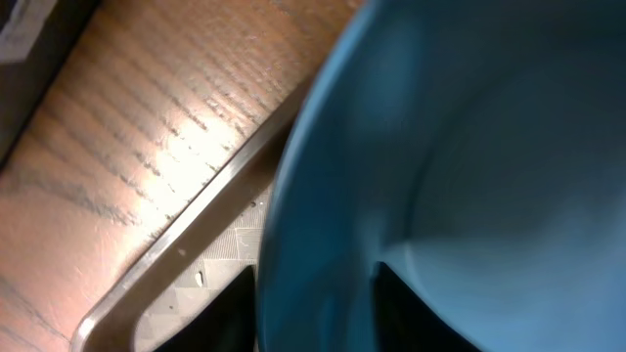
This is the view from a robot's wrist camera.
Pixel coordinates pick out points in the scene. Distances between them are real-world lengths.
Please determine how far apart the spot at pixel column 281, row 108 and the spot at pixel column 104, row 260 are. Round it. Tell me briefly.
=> Roughly 9 cm in a straight line.
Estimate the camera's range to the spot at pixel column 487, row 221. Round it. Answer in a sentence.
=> It's 10 cm away.
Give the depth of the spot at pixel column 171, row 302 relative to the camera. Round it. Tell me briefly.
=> Close to 12 cm.
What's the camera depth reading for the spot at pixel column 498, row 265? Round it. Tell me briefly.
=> Somewhere near 11 cm.
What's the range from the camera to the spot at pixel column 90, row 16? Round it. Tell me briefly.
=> Approximately 9 cm.
